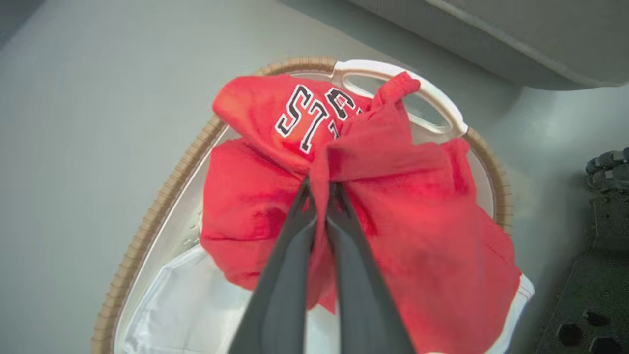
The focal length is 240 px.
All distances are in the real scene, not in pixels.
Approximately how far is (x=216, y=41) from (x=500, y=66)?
0.420m

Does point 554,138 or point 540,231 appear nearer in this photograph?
point 540,231

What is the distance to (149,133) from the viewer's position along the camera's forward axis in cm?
35.2

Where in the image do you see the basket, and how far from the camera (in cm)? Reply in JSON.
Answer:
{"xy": [295, 63], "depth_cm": 20.5}

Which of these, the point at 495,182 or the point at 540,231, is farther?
the point at 540,231

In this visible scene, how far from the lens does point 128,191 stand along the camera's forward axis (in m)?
0.338

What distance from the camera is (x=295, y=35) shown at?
39.3 cm

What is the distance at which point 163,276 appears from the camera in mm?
203

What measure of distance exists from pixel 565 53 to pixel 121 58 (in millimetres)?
599

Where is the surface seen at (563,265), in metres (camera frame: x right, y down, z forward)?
(0.352, 0.113, 0.319)

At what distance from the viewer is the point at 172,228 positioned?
20.8cm

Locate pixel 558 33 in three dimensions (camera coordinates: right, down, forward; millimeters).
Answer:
(247, -156, 224)

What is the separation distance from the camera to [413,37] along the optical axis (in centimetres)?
40.0

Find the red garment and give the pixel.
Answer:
(245, 196)

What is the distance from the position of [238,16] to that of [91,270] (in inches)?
17.76

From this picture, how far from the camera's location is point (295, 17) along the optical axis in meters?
0.398

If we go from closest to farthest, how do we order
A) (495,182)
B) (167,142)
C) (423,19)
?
(495,182) → (423,19) → (167,142)

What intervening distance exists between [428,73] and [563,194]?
282 mm

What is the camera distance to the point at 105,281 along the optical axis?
0.319 metres
